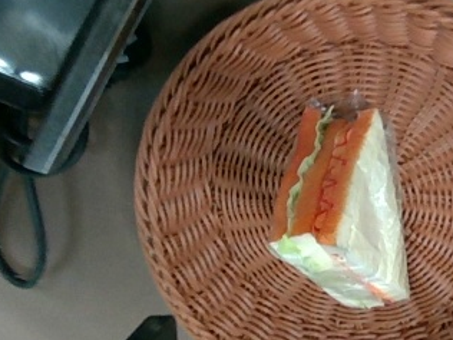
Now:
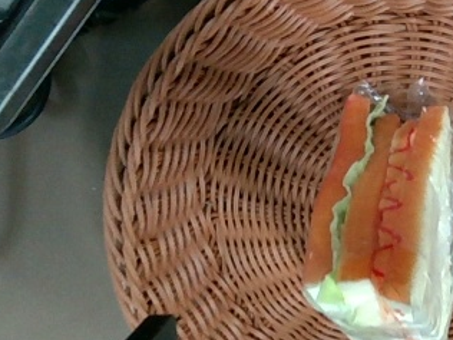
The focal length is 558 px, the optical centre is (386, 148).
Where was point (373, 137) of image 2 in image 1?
[322, 137]
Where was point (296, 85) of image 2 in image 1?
[266, 106]
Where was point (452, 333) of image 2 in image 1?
[414, 285]
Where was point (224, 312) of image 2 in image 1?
[236, 286]
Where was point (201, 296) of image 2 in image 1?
[217, 275]
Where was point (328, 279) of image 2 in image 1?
[284, 237]
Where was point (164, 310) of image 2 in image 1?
[189, 287]
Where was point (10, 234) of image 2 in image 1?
[72, 246]
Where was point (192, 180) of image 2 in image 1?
[199, 187]
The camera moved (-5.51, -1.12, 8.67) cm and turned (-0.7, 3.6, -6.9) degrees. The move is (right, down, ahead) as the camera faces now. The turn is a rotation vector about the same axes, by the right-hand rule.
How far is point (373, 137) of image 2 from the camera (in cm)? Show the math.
Match in image 1: (322, 137)
Lens distortion: small
With the camera's turn undone = (322, 137) rotated by (0.7, -3.6, 6.9) degrees = (288, 120)
Disparity in x = 288 - 373 = -85 px
Pixels from centre = 288 - 386 = -98 px
Depth = (focal length * move right - pixels from centre * move ahead) / disparity = (558 * (-5.51) - (-98) * 8.67) / (-85) = (-3074.58 - (-849.66)) / (-85) = -2224.92 / (-85) = 26.2 cm
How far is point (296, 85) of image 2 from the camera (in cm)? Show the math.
Match in image 1: (266, 106)
Lens distortion: small
With the camera's turn undone = (266, 106) rotated by (0.7, -3.6, 6.9) degrees = (235, 82)
Disparity in x = 235 - 296 = -61 px
Pixels from centre = 235 - 386 = -151 px
Depth = (focal length * move right - pixels from centre * move ahead) / disparity = (558 * (-5.51) - (-151) * 8.67) / (-61) = (-3074.58 - (-1309.17)) / (-61) = -1765.41 / (-61) = 28.9 cm
